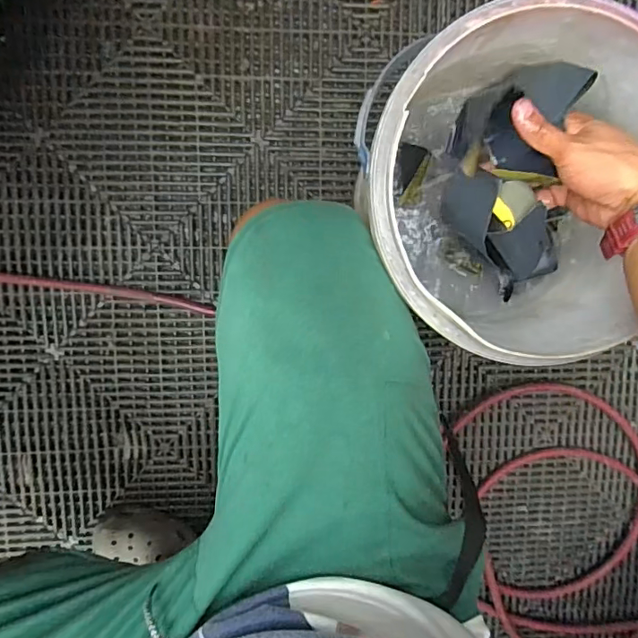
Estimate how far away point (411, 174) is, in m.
0.59
